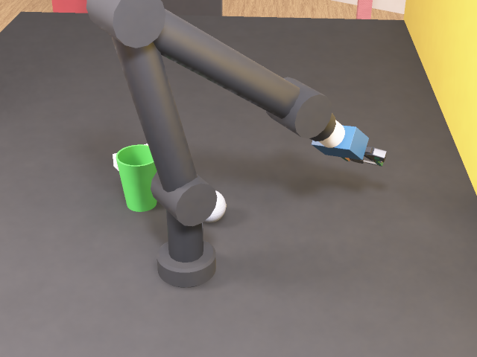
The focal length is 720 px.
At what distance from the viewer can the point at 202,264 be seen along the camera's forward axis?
1.042 m

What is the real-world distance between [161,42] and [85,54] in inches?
40.77

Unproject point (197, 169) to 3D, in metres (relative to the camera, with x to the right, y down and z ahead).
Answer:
(-0.077, -0.016, 1.341)

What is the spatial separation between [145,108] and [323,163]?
547mm

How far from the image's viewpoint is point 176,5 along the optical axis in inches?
105.92

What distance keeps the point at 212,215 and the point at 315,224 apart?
172 mm

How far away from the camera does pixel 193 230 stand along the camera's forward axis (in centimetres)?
102.1

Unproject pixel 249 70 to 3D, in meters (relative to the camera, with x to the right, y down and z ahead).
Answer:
(0.014, -0.141, 0.936)

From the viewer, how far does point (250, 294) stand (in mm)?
1040

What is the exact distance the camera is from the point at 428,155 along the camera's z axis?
138.9 cm

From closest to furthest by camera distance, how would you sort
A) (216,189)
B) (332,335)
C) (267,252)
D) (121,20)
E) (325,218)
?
(121,20)
(332,335)
(267,252)
(325,218)
(216,189)

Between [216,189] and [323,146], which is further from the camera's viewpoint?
[216,189]

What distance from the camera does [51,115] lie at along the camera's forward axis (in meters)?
1.534

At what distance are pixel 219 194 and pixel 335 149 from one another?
0.205 metres

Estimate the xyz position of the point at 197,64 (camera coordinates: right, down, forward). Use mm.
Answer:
(-51, -142, 894)

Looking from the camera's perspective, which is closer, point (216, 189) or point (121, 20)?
point (121, 20)

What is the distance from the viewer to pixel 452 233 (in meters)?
1.170

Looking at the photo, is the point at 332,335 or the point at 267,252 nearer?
the point at 332,335

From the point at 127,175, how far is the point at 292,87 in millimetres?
337

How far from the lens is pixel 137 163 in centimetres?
123.4

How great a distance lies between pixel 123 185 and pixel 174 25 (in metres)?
0.416

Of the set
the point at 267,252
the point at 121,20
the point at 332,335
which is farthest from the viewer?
the point at 267,252

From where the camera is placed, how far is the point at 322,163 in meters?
1.363
